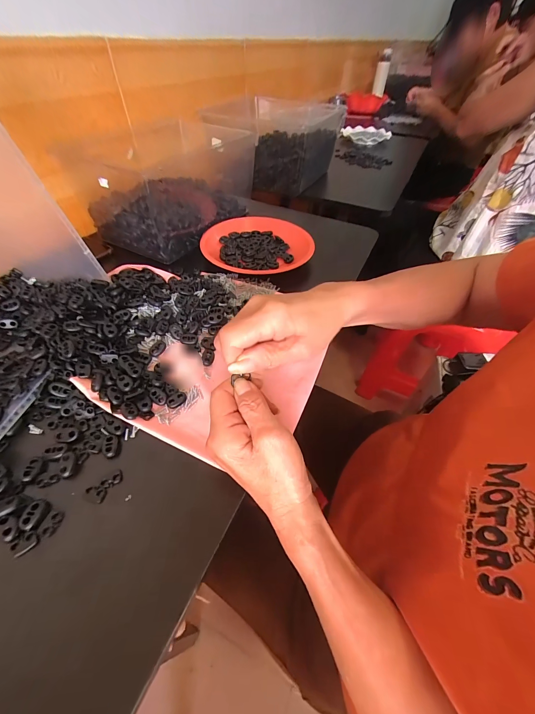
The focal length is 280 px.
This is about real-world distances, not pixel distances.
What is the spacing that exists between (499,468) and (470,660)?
0.372 ft

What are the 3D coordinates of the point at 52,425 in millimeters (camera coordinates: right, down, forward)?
(-218, 70, 284)

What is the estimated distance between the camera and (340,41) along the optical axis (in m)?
1.23

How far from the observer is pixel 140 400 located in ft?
0.97

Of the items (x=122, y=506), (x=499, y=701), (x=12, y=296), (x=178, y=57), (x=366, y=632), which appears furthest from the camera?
(x=178, y=57)

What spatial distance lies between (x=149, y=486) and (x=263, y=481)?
4.96 inches

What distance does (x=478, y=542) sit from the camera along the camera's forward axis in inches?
6.85

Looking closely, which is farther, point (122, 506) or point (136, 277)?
point (136, 277)

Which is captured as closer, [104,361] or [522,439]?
[522,439]

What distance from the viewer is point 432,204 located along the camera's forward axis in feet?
4.91

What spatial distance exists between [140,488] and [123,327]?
7.60 inches

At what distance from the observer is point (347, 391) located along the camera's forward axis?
1240 mm

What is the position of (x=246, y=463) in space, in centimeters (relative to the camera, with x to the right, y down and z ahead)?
(-1.6, 7.8, 20.5)

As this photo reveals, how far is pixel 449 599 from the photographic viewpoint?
0.17 m

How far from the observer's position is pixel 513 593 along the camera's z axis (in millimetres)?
147

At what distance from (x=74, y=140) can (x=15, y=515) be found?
521 millimetres

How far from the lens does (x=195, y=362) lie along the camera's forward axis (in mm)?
339

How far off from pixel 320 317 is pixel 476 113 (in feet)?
2.49

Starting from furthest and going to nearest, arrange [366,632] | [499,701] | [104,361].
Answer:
[104,361] > [366,632] > [499,701]

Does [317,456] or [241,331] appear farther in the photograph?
[317,456]

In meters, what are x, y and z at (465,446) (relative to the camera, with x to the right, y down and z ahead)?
(0.161, 0.073, 0.228)

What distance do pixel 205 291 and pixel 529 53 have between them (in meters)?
1.36

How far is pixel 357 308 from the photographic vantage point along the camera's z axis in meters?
0.26
